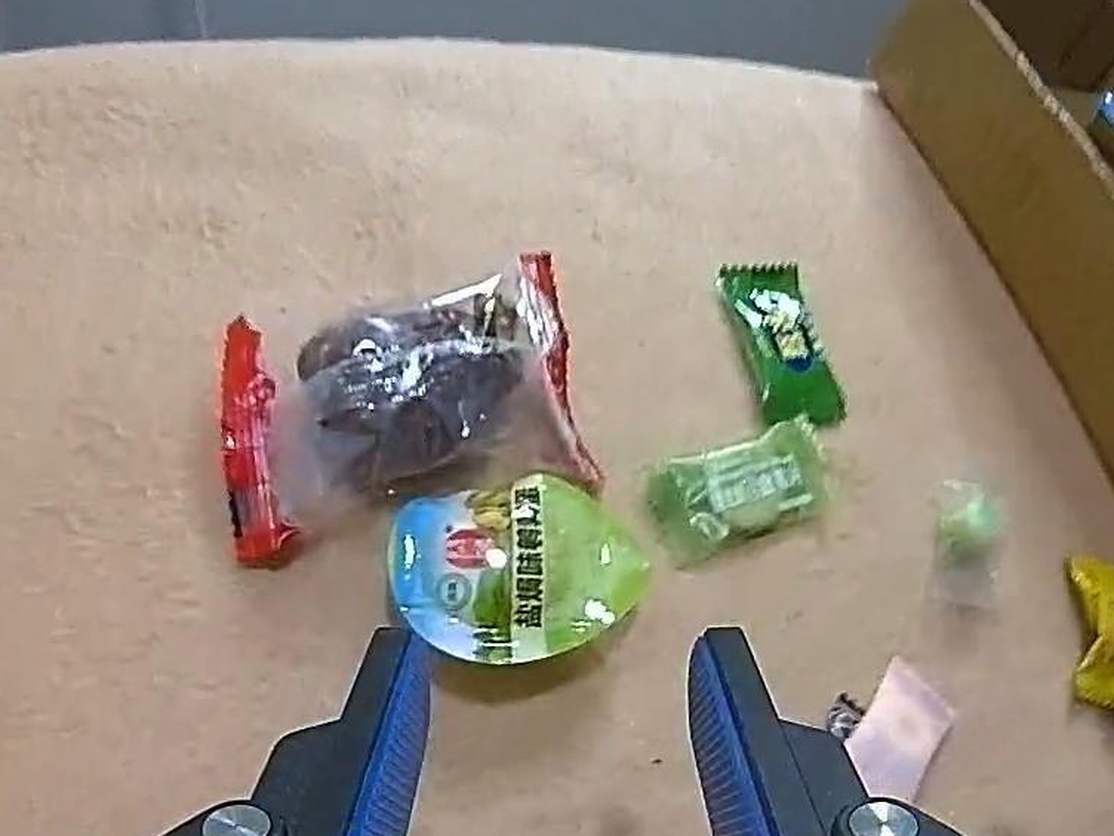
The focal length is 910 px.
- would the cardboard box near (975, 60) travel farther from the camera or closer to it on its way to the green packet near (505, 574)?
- closer
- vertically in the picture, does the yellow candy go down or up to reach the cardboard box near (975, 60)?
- up
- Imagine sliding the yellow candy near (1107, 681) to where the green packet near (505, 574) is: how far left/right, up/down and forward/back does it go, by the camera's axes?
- left: 6.3 inches, up: 1.7 inches and back: 1.5 inches
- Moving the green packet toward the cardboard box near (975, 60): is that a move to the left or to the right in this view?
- right
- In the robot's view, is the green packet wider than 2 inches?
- nope
